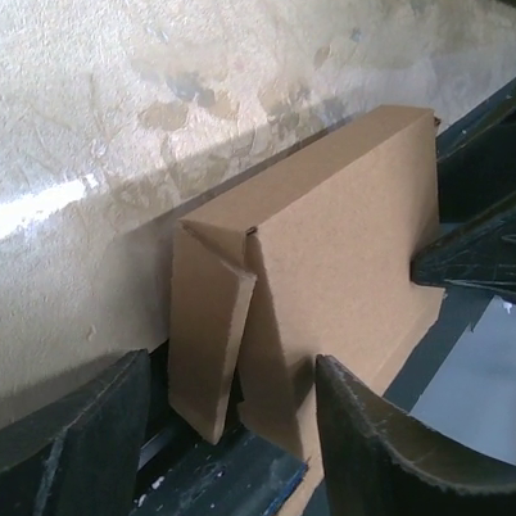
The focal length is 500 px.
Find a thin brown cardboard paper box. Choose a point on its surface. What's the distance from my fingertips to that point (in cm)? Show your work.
Where the fingertips would meet: at (230, 362), depth: about 14.8 cm
Thin brown cardboard paper box: at (292, 263), depth: about 13.7 cm
Forward = object depth - fingertip depth = 13.7 - 14.8 = -1.1 cm
Right of the fingertips: about 1.7 cm
Down from the fingertips: about -2.9 cm
Total distance = sqrt(forward^2 + right^2 + down^2) = sqrt((-1.1)^2 + 1.7^2 + (-2.9)^2) = 3.5 cm
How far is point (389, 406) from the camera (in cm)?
10.0
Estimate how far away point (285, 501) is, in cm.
22.2
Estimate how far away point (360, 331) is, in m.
0.174
